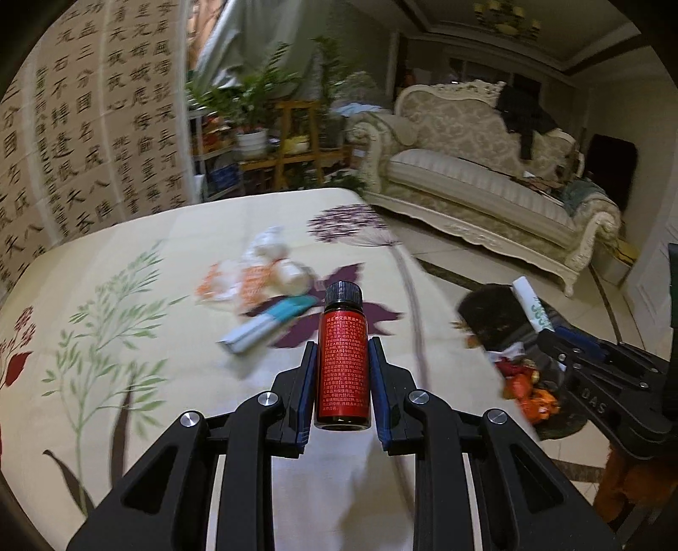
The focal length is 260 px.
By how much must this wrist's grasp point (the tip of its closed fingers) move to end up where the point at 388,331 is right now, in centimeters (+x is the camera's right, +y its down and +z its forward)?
(3.9, 0.4, 8.3)

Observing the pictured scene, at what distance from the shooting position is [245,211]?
369 millimetres

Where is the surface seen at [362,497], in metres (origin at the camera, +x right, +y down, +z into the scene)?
(0.012, 0.125, 0.115)

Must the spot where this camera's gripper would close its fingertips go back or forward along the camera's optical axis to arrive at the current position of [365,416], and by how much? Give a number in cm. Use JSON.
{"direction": "back", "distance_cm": 3.8}

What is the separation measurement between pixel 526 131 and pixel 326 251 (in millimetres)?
2019

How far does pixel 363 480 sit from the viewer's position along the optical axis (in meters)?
0.124

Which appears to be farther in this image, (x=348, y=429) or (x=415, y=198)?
(x=415, y=198)

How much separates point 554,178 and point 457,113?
2.960 ft

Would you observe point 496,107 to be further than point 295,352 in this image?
Yes

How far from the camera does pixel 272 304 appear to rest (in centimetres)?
22.9

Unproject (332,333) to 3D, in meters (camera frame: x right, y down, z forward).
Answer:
(-0.004, 0.021, 0.111)

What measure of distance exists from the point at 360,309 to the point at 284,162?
3.877ft

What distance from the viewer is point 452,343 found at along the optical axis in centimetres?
20.6

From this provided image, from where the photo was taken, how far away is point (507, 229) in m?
1.291

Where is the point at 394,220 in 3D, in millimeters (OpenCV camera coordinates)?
(350, -434, 1693)

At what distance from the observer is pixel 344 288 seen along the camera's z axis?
0.126 metres

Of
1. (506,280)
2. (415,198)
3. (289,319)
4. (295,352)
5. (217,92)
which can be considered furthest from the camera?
(415,198)

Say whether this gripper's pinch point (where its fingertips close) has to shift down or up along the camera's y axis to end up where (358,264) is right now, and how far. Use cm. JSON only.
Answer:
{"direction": "up", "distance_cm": 5.7}

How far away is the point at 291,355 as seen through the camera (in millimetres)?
190

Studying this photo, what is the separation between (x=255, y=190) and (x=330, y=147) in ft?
1.576

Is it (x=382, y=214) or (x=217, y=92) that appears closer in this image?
(x=217, y=92)

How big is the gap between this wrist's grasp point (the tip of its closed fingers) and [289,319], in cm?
9.8

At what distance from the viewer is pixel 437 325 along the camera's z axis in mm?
220

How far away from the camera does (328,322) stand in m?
0.115

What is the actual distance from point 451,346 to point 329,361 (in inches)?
5.56

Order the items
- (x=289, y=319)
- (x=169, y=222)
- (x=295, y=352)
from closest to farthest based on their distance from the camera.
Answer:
(x=295, y=352) → (x=289, y=319) → (x=169, y=222)

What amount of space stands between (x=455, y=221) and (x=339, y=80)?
104.9 centimetres
